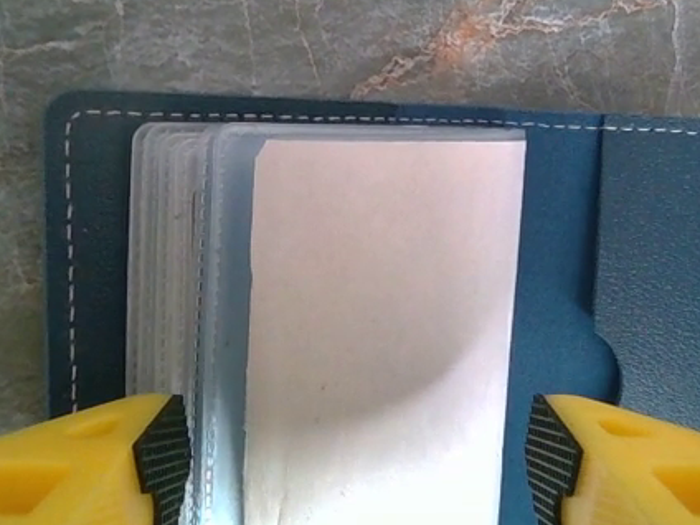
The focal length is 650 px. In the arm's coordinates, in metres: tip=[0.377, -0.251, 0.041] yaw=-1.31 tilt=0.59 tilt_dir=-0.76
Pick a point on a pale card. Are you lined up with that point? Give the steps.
Pale card: at (380, 316)
Spot straight below the gripper: (344, 413)
Gap right in the picture ≈ 0.007 m
Gap up in the picture ≈ 0.015 m
Picture right, in the arm's axes = (cos(yaw), sin(yaw)) = (cos(-1.31), sin(-1.31)) = (0.258, -0.966)
Picture up, in the arm's axes = (-sin(yaw), cos(yaw)) = (0.966, 0.258)
Move = gap right × picture right + gap up × picture up = 0.007 × (0.258, -0.966) + 0.015 × (0.966, 0.258) = (0.016, -0.003) m
Target = tip + move = (0.377, -0.251) + (0.016, -0.003) = (0.393, -0.254) m
Length of the move = √(0.016² + (-0.003)²) = 0.016 m
Lined up (within 0.02 m)? 0.016 < 0.02, so yes
